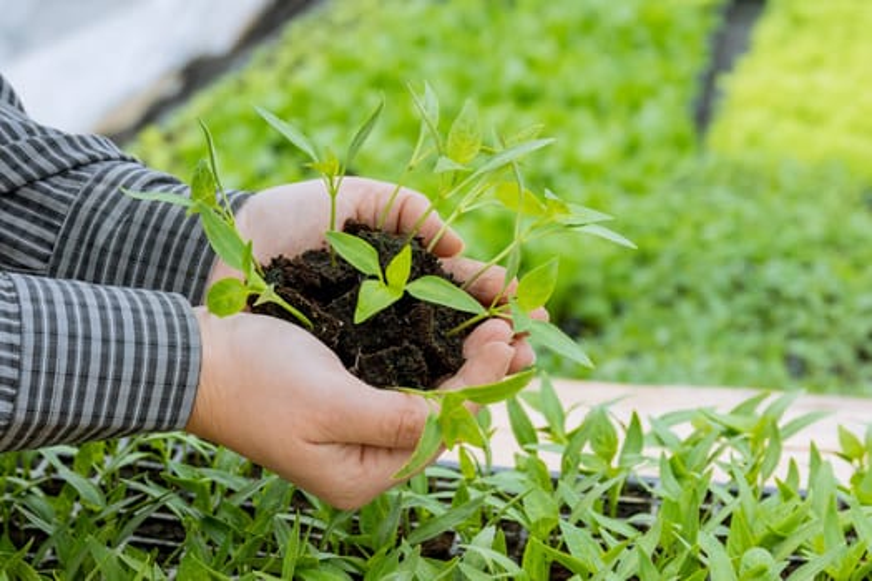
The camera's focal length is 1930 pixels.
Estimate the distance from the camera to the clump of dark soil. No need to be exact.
About 98cm
